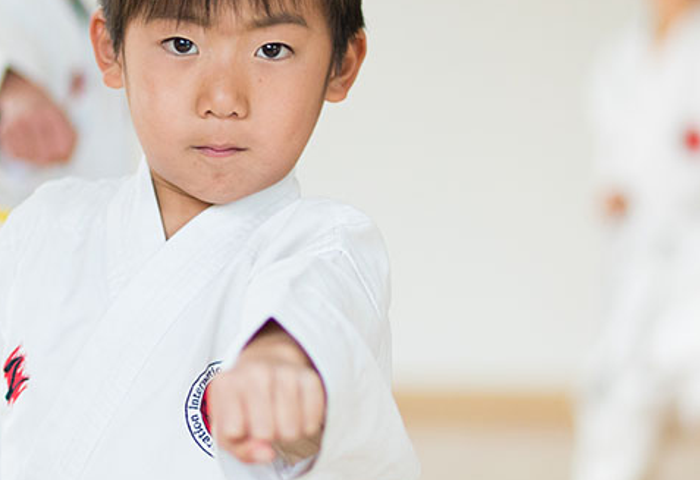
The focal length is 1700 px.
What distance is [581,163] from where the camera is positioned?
17.1 ft

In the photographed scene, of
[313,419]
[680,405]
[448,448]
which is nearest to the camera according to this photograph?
[313,419]

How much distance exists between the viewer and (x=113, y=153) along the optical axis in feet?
6.89

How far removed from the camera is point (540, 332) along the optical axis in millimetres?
5230

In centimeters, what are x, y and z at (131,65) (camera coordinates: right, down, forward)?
(-15, -12, 118)

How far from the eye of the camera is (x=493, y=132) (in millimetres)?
5210

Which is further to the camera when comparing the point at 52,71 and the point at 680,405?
the point at 680,405

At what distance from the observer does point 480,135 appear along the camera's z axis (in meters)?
5.20

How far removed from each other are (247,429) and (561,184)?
4.33 m

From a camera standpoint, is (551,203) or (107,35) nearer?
(107,35)

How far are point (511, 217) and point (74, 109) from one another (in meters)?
3.26

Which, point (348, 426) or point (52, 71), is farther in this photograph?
point (52, 71)

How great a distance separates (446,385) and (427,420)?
4.9 inches

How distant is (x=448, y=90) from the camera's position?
520 cm

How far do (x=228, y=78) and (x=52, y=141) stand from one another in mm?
725

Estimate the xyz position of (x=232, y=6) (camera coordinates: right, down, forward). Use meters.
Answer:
(-0.08, -0.16, 1.13)

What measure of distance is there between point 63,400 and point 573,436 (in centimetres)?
397

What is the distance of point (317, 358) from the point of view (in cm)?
102

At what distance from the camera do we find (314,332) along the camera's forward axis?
1038 millimetres

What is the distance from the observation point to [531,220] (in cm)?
523

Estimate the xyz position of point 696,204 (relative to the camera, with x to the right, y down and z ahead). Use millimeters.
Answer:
(710, -73, 3565)

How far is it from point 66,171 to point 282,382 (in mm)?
1128

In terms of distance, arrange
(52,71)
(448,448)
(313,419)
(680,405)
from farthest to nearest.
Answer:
1. (448,448)
2. (680,405)
3. (52,71)
4. (313,419)
